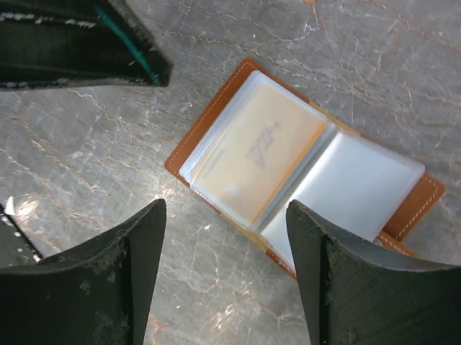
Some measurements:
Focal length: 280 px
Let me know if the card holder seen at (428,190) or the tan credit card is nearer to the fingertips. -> the tan credit card
